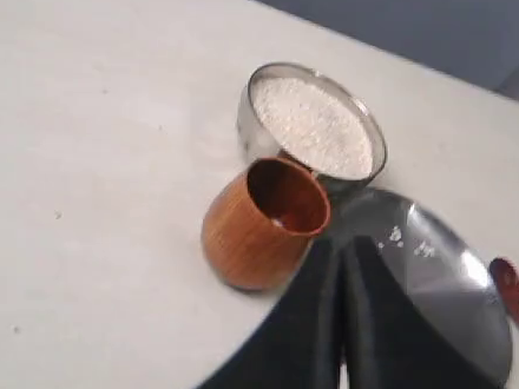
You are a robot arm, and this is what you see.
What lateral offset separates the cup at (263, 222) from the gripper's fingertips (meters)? 0.046 meters left to line up with the cup at (263, 222).
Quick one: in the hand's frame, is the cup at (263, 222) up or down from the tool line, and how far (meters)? In the gripper frame, the vertical correction needed to align with the cup at (263, 222) is 0.109 meters down.
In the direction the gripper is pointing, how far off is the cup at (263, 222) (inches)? That'd be 8.4 inches.
